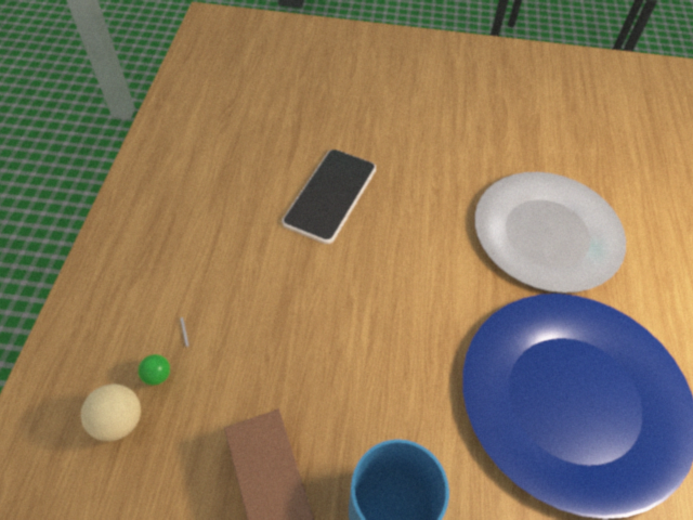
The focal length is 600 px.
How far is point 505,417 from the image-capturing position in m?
0.649

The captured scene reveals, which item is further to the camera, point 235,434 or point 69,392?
point 69,392

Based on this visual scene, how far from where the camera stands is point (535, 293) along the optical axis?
75.0 cm

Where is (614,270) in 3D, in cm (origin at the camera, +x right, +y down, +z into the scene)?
(34.0, 1.3, 75.5)

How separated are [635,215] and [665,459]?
34.5cm

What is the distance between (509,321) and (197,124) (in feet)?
1.754

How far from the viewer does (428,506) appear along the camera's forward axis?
600 mm

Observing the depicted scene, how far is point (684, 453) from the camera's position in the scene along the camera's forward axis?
625mm

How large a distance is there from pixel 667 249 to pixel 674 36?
5.902 ft

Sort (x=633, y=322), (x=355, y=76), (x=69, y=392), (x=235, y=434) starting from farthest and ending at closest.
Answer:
1. (x=355, y=76)
2. (x=633, y=322)
3. (x=69, y=392)
4. (x=235, y=434)

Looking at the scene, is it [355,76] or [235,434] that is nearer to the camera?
[235,434]

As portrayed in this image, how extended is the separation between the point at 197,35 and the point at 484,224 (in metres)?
0.594

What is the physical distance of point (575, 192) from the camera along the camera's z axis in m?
0.830

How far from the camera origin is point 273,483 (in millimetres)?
574

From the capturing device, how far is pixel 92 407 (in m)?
0.598

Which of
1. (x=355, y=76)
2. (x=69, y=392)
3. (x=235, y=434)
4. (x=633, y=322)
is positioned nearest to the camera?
(x=235, y=434)

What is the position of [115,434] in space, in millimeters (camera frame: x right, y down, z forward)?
(-230, 174, 604)

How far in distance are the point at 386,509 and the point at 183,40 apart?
806mm

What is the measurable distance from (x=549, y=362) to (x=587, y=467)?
12.1cm

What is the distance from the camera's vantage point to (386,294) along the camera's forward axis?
2.439 feet

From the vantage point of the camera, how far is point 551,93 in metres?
0.963

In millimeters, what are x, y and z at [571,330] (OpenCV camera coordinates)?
(269, 85, 713)
